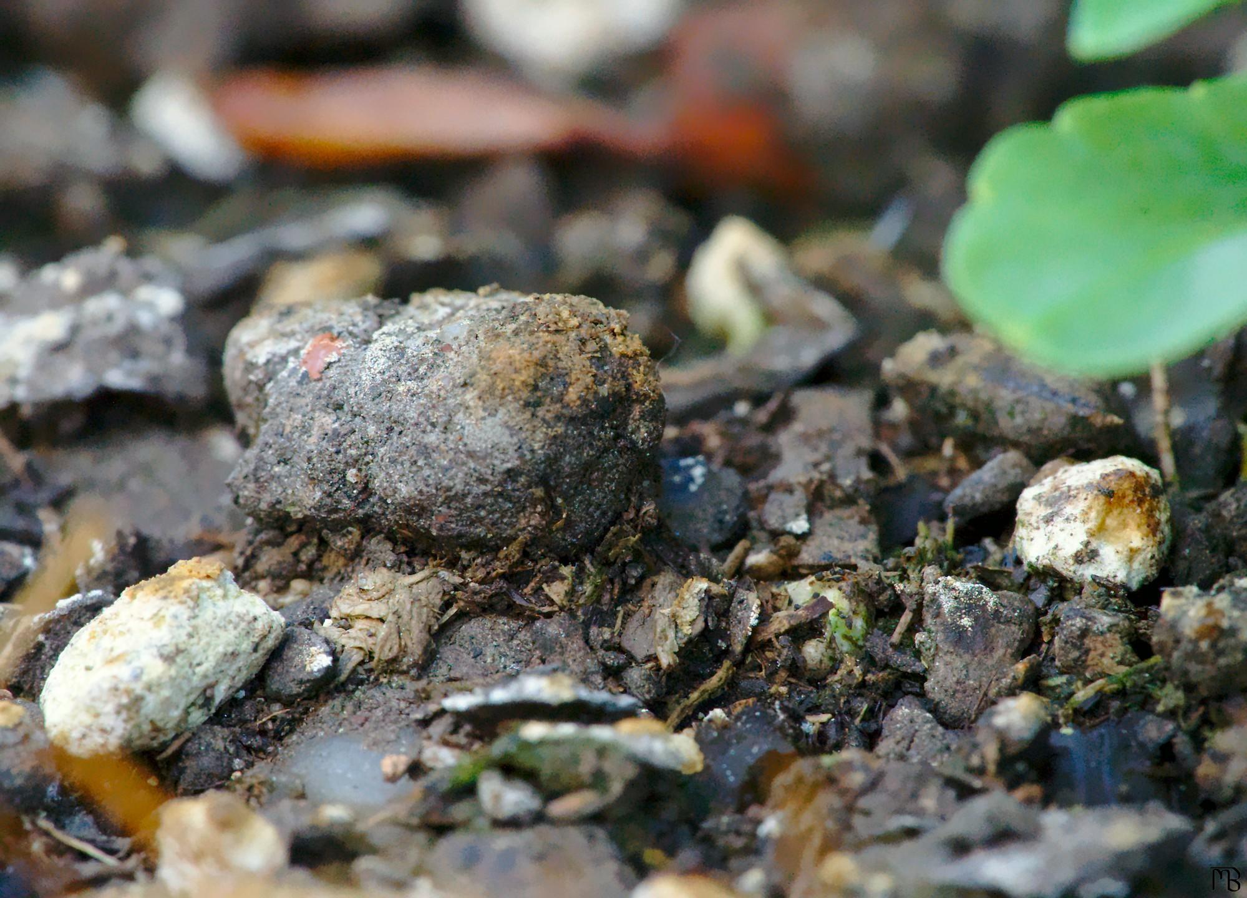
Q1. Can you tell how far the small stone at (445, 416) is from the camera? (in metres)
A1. 0.08 metres.

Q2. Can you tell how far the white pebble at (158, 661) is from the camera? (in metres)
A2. 0.08 metres.

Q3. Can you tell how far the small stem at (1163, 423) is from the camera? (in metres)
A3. 0.10 metres.

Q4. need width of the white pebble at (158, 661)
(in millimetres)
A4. 8 millimetres.

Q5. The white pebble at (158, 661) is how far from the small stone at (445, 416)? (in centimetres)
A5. 2 centimetres.

